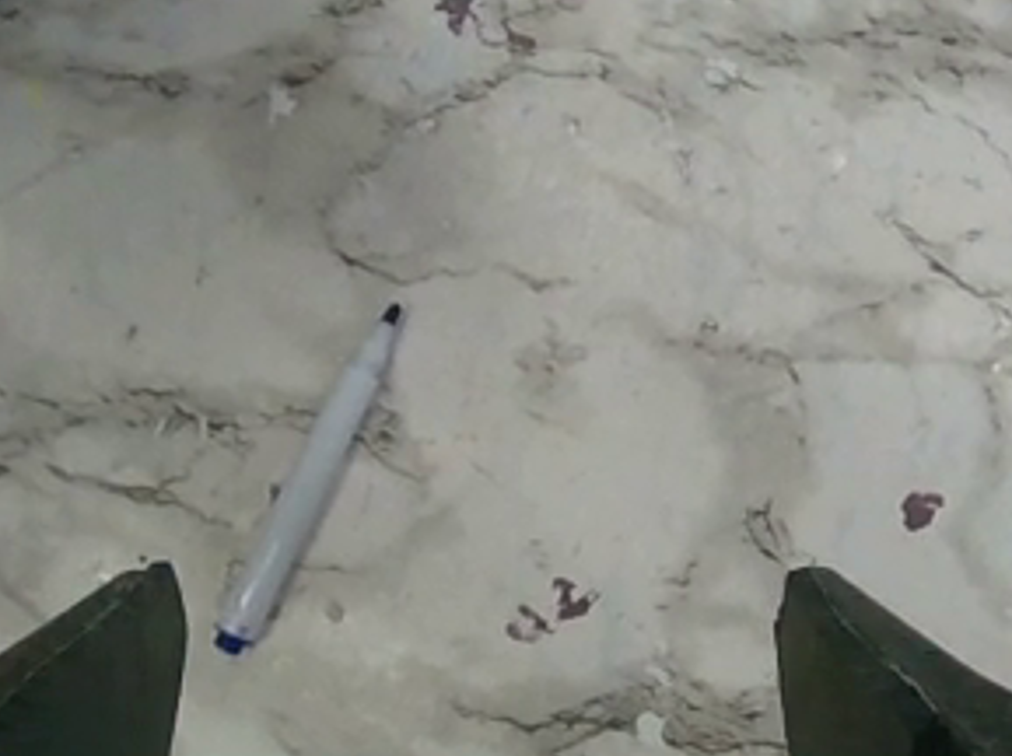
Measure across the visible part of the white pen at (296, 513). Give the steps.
Real size ~ 8.8 cm
Edges: (227, 653), (401, 305)
Apparent size = sqrt((401 - 227)**2 + (653 - 305)**2) = 389 px
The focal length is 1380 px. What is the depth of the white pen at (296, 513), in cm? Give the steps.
Depth = focal length * real size / apparent size = 1380 * 8.8 / 389 = 31.2 cm
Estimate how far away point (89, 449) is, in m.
0.33
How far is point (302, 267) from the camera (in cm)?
31.8
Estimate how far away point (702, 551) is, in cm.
30.4
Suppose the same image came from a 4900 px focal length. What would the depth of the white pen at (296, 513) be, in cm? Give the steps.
Depth = focal length * real size / apparent size = 4900 * 8.8 / 389 = 110.8 cm
